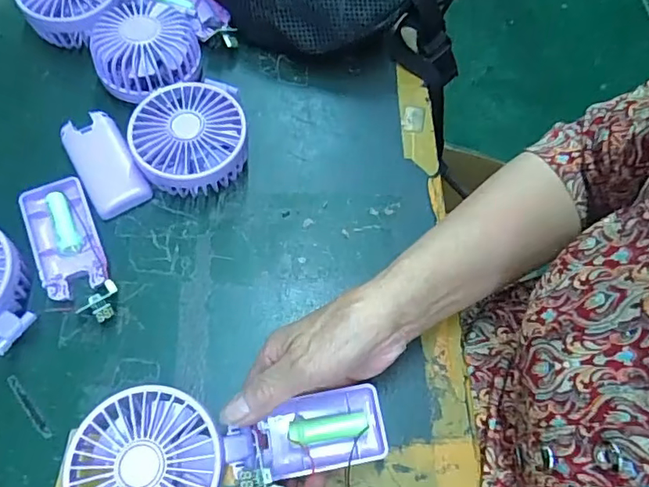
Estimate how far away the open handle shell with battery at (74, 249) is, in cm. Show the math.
Opposite edges: (51, 182), (100, 323)
Actual size ≈ 10.7 cm
Size in pixels = √((100 − 51)² + (323 − 182)²) = 149 px
Focal length ≈ 520 px
Depth = focal length × actual size / size in pixels = 520 × 10.7 / 149 = 37.3 cm
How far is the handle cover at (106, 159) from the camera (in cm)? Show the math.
Opposite edges: (90, 111), (137, 206)
Actual size ≈ 8.3 cm
Size in pixels = √((137 − 90)² + (206 − 111)²) = 106 px
Depth = focal length × actual size / size in pixels = 520 × 8.3 / 106 = 40.7 cm
